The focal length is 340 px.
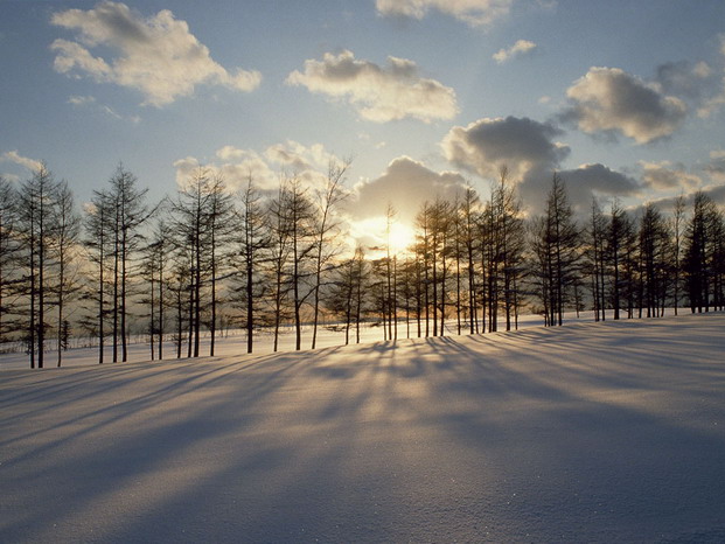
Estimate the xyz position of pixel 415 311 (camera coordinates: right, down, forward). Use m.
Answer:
(4.67, 3.48, 30.11)

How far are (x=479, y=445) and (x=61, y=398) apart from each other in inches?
342

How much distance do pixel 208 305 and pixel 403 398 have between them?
60.9 feet

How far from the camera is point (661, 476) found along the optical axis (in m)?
2.79

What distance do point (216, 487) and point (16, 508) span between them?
168 centimetres

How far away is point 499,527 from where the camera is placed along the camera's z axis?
7.64 ft

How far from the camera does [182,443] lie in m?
4.36

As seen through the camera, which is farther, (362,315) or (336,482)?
(362,315)

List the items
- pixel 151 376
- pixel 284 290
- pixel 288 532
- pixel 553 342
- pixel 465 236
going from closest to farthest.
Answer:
pixel 288 532
pixel 151 376
pixel 553 342
pixel 284 290
pixel 465 236

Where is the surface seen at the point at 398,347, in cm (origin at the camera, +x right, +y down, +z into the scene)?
(160, 333, 1500)

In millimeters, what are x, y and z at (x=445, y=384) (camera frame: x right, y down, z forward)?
(1695, 2303, 6936)

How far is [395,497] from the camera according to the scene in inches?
108

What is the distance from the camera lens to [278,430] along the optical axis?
4630mm

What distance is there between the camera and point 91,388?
27.4ft

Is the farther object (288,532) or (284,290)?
(284,290)

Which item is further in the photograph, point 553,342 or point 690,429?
point 553,342

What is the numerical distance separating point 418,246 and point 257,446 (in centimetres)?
2525

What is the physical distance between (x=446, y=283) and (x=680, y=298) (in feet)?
109

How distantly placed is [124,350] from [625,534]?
91.1 feet

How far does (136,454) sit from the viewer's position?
4.06 m

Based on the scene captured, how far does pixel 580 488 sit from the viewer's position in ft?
8.86

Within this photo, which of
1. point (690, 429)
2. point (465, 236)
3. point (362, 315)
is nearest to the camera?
point (690, 429)

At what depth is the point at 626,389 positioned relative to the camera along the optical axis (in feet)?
18.4
